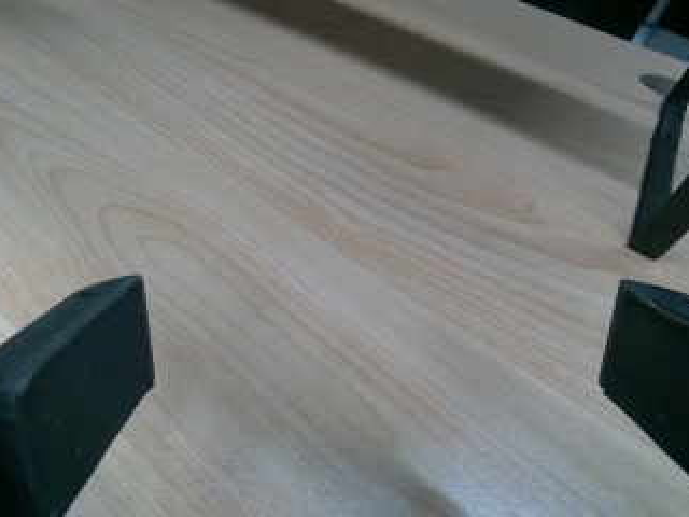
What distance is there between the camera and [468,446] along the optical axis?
125 millimetres

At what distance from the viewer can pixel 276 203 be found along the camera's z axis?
0.576ft

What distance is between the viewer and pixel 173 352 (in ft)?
0.415

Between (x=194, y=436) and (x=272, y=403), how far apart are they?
0.068 feet

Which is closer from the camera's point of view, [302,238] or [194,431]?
[194,431]

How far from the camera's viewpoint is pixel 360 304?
0.497 feet

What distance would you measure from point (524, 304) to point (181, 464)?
12.0 cm

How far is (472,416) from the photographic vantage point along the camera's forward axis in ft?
0.432

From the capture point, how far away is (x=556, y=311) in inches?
6.53

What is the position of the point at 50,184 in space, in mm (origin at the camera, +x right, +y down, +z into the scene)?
(-103, -26, 160)

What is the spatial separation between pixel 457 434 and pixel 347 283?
2.25 inches

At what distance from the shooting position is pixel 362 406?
12.8 cm

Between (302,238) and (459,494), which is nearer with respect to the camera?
(459,494)

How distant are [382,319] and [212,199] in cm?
7.6

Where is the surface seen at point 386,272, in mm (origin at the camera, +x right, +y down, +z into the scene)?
(14, 5, 164)

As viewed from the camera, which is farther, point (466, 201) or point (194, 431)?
point (466, 201)

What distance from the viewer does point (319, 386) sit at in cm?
12.9

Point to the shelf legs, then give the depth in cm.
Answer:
[659, 184], 23.3 cm
